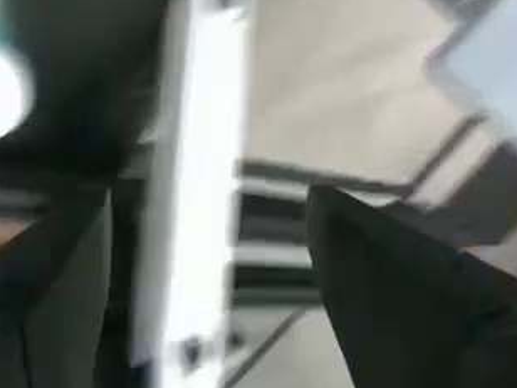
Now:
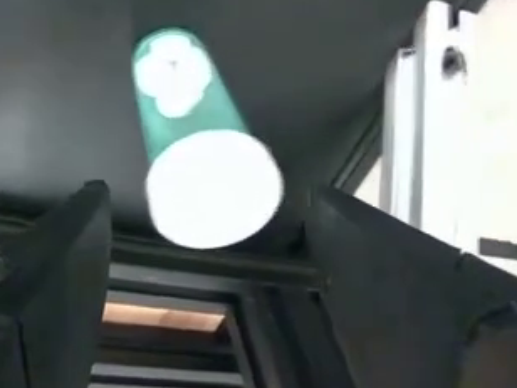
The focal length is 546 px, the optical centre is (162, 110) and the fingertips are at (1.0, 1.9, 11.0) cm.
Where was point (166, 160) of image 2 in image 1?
out of view
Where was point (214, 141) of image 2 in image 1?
out of view
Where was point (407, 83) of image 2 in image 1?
[181, 18]
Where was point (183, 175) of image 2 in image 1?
out of view
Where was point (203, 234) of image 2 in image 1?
out of view
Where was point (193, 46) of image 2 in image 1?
out of view
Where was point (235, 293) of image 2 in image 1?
[42, 205]
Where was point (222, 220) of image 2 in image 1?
out of view
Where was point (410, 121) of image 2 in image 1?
[182, 52]
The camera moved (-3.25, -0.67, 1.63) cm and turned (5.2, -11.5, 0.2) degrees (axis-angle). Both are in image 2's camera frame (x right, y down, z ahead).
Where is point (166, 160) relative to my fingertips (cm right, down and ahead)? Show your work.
Same point in image 1: out of view, so can't triangulate
Depth ~ 11.3 cm
Right of the camera = (x - centre x) * depth / focal length = (166 - 162) * 11.3 / 546 = 0.1 cm
Down from the camera = (y - centre y) * depth / focal length = (160 - 110) * 11.3 / 546 = 1.0 cm
Offset = (right, down, depth) - fingertips = (0.1, 1.0, 11.3) - (1.0, 1.9, 11.0) = (-0.9, -0.9, 0.3) cm
Is that point where the fingertips would close? maybe
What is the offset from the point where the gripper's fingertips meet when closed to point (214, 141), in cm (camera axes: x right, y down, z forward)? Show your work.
Same point in image 1: out of view, so can't triangulate
Depth ~ 11.2 cm
Right of the camera = (x - centre x) * depth / focal length = (214 - 162) * 11.2 / 546 = 1.1 cm
Down from the camera = (y - centre y) * depth / focal length = (141 - 110) * 11.2 / 546 = 0.6 cm
Offset = (right, down, depth) - fingertips = (1.1, 0.6, 11.2) - (1.0, 1.9, 11.0) = (0.1, -1.3, 0.2) cm
Is that point where the fingertips would close? maybe
